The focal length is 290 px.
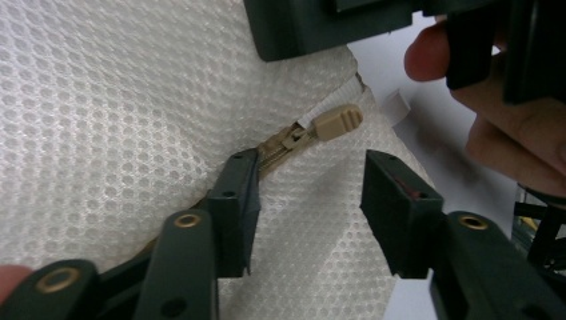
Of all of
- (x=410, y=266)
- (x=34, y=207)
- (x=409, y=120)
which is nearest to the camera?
(x=410, y=266)

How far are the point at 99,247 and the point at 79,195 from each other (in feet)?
0.070

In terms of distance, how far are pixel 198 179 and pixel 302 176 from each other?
4.8 centimetres

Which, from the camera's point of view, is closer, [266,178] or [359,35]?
[359,35]

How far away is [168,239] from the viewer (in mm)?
66

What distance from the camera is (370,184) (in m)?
0.094

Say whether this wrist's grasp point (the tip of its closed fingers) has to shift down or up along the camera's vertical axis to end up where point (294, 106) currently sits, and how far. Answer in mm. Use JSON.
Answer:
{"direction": "up", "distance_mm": 31}

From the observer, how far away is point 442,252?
6.9 centimetres

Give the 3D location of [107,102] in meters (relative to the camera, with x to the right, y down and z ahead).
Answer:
(-0.073, -0.024, 0.120)

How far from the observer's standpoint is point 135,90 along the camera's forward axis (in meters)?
0.124

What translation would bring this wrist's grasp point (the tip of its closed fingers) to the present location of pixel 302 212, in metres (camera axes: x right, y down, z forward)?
(-0.001, 0.017, 0.023)

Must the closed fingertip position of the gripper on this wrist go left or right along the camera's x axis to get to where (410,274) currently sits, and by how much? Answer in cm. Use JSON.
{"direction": "right", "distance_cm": 2.4}

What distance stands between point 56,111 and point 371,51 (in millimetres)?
182

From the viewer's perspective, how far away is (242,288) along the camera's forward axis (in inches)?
4.75

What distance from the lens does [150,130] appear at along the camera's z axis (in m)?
0.124

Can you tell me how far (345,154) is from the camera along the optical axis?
14.6 cm

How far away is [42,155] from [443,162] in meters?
0.201

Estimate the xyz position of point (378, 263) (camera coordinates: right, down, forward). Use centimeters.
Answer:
(4.3, 4.7, 13.0)

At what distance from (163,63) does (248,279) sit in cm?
9.7

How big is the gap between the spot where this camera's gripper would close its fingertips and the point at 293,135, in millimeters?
29

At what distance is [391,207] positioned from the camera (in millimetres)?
80

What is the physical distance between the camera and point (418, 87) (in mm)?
203

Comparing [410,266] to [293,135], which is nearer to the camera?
[410,266]

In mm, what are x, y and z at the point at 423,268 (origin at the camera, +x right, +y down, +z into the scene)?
(37, 28, 76)

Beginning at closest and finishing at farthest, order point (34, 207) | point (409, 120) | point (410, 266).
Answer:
1. point (410, 266)
2. point (34, 207)
3. point (409, 120)
